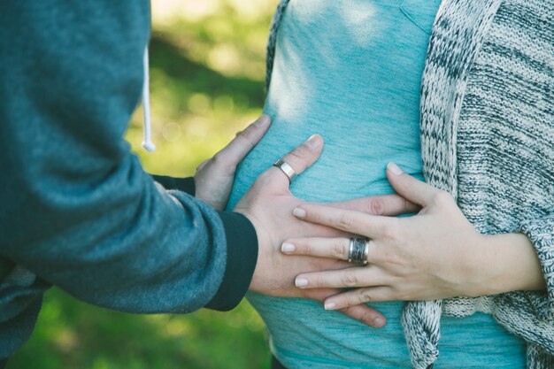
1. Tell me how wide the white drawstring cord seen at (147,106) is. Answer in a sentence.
To grasp the white drawstring cord seen at (147,106), the gripper must open about 0.6 centimetres.
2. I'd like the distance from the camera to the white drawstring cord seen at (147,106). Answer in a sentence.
In this image, the depth of the white drawstring cord seen at (147,106) is roughly 88.4 centimetres.
